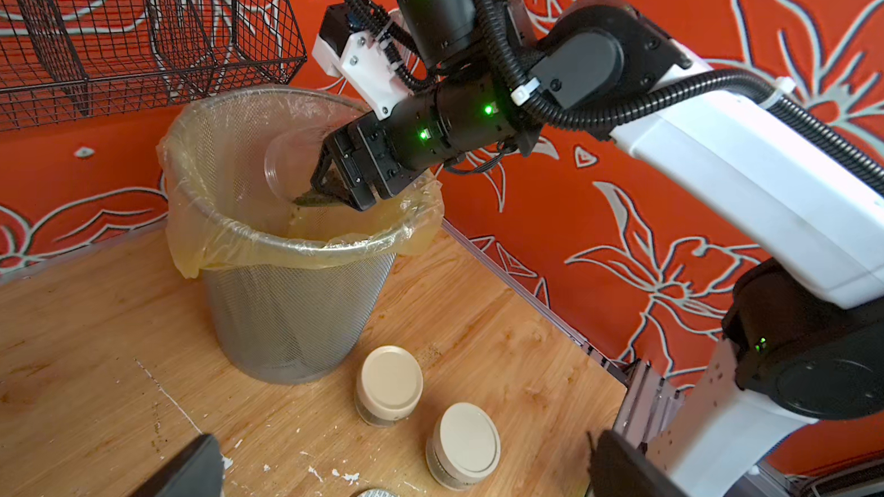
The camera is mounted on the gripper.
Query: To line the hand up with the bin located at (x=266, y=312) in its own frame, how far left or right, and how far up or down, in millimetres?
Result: left by 144; down by 158
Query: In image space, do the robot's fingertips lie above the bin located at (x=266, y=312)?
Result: no
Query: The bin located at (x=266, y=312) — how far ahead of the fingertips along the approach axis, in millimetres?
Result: 259
